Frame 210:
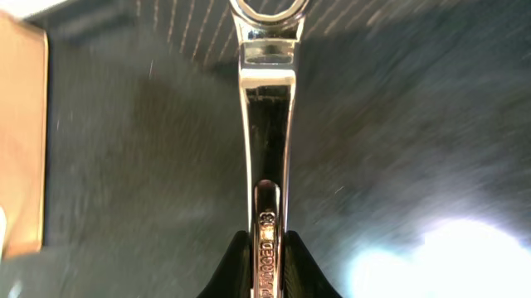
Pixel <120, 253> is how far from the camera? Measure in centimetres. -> I'd estimate 43.8 centimeters.
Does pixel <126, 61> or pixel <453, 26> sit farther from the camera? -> Pixel <126, 61>, by depth.
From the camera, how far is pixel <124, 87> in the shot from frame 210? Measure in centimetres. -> 48.0 centimeters from the camera.
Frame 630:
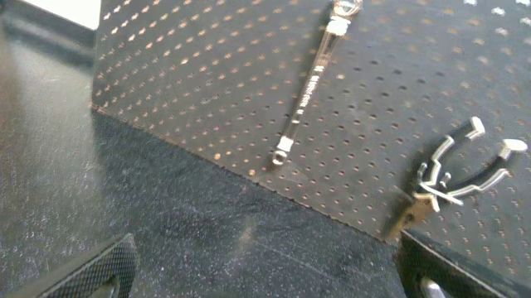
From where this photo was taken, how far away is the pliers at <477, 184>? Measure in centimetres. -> I'd estimate 26.0 centimeters.
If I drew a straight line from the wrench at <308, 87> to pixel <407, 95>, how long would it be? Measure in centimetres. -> That's roughly 10.4 centimeters.
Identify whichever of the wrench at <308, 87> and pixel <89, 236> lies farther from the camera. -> The wrench at <308, 87> is deeper.
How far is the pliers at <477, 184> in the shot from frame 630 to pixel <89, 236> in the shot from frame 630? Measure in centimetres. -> It's about 36.6 centimeters.
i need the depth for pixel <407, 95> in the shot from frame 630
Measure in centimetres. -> Maybe 28.6 centimeters.
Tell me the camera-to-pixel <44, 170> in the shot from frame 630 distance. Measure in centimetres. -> That's 27.8 centimeters.
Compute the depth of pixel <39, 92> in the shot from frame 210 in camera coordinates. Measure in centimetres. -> I'd say 54.4 centimeters.
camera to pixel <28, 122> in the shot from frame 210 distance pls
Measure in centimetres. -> 52.2 centimeters from the camera.
